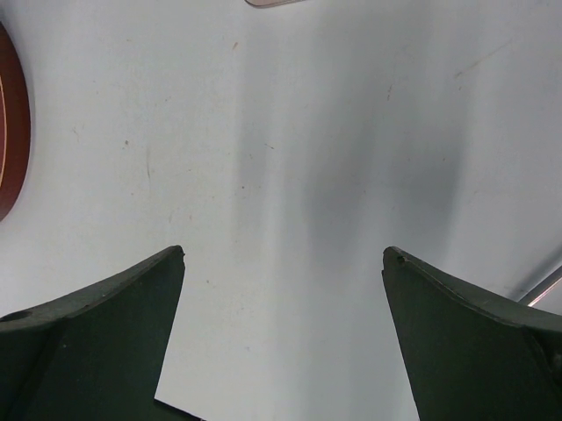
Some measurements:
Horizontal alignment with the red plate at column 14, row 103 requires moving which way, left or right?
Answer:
left
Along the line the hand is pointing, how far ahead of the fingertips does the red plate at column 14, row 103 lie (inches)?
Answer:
8.5
